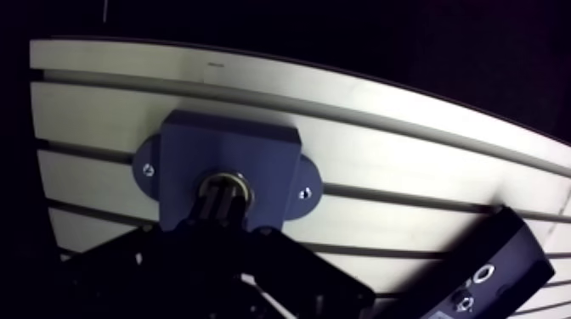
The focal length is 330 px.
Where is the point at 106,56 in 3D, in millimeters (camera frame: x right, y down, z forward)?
(-104, -66, 164)

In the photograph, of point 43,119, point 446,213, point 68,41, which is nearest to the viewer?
point 68,41

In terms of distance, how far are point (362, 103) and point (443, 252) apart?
16.0 centimetres

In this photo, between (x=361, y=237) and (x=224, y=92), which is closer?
(x=224, y=92)

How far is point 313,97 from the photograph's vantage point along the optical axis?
0.18 metres

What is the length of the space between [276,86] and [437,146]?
0.11m

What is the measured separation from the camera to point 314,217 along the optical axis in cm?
22.0

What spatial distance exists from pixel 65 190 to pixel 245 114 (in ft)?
0.49

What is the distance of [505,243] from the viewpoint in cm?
20.7

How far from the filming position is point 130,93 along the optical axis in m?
0.18

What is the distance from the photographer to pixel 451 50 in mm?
174

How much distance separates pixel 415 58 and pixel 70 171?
24.1 cm

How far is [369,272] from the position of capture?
0.25 metres

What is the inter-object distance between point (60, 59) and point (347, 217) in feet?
0.72

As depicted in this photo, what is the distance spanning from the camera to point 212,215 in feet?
0.46

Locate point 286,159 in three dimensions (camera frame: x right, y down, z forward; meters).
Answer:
(0.002, -0.005, 0.173)

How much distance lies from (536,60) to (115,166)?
0.31m

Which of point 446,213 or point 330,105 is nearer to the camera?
point 330,105

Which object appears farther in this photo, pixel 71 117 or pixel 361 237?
pixel 361 237

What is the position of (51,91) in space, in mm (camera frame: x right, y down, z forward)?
(-150, -50, 169)

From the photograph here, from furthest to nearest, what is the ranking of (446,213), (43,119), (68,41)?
(446,213) → (43,119) → (68,41)

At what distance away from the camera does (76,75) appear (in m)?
0.17

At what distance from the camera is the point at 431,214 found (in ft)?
0.74
